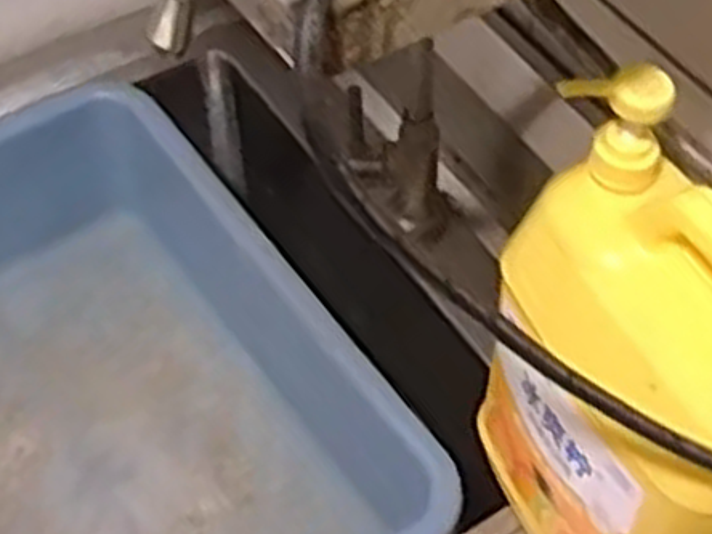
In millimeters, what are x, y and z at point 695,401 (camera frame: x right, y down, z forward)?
(157, 62, 543)

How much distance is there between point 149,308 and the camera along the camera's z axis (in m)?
1.04

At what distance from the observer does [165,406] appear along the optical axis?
1.00 meters

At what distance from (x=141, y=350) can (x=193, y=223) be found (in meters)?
0.13

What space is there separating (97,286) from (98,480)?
0.596ft

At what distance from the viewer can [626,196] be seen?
0.59 meters

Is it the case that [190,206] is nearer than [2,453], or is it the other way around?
[2,453]

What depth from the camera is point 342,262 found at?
1153 mm

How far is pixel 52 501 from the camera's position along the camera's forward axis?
3.123ft

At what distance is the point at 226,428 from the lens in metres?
0.99

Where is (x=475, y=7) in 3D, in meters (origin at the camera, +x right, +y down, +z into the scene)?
(0.040, -0.088, 0.403)

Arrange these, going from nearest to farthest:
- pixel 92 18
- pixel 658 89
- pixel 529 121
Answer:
1. pixel 658 89
2. pixel 529 121
3. pixel 92 18

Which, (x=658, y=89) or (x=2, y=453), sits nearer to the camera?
(x=658, y=89)

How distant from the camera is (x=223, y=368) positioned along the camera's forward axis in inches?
39.89

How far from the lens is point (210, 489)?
960mm

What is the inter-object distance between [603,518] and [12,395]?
22.45 inches

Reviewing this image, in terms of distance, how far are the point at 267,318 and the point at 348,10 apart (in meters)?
0.67

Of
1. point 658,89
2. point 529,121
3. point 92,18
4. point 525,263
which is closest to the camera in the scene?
point 658,89

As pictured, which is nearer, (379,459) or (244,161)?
(379,459)

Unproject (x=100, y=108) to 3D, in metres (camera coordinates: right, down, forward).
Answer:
(-0.216, -0.134, 1.022)

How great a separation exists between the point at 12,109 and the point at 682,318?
0.64 m

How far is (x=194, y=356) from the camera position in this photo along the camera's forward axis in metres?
1.02

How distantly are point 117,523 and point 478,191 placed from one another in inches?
15.23
